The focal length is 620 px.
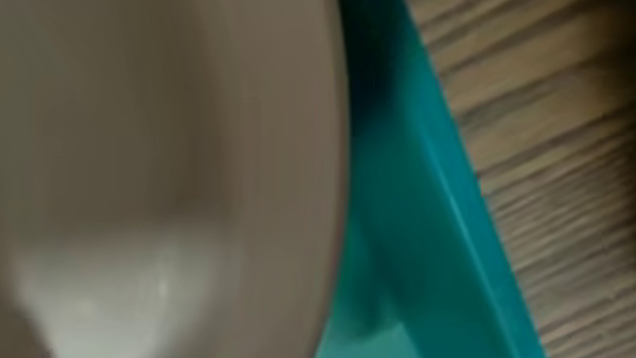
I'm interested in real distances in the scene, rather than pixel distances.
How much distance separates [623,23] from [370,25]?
0.148 feet

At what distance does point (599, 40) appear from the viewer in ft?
0.322

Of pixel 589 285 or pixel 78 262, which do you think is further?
pixel 589 285

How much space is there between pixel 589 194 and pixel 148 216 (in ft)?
0.243

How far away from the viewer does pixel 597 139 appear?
106mm

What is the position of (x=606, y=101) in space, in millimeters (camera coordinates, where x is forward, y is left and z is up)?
(103, -45, 12)

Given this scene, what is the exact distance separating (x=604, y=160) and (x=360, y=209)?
0.139 feet

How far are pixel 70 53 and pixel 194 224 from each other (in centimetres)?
3.1

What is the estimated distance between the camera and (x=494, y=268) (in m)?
0.093

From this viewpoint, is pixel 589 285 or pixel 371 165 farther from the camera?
pixel 589 285

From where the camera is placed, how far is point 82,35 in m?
0.085

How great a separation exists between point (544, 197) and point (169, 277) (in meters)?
0.064

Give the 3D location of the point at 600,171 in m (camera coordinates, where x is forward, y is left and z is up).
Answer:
(0.109, -0.046, 0.001)

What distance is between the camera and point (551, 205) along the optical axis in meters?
0.110

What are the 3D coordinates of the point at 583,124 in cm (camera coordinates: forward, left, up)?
(10.4, -4.2, 0.9)

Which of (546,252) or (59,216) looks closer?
(59,216)

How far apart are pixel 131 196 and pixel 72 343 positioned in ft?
0.096

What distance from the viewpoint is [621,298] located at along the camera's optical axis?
0.124 meters

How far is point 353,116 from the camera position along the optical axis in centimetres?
8.6

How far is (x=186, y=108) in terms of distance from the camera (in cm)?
8.9

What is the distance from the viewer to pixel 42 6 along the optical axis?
8.3cm
